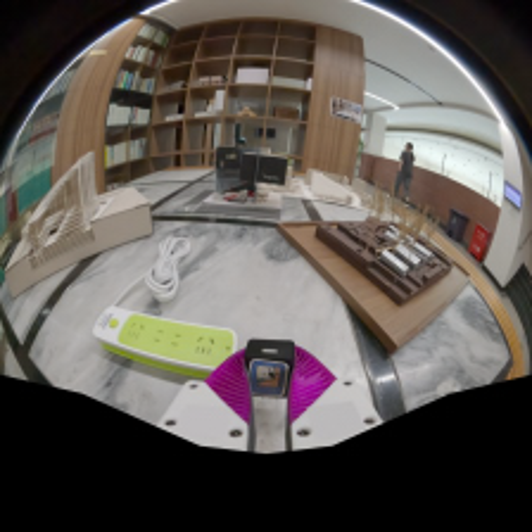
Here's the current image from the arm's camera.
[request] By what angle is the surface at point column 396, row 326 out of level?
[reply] 0 deg
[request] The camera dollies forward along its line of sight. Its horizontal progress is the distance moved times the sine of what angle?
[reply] 57 deg
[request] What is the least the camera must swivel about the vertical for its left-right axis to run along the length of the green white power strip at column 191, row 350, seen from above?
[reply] 2 deg
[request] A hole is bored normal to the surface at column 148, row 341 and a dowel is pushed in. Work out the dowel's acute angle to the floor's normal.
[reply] 0 deg
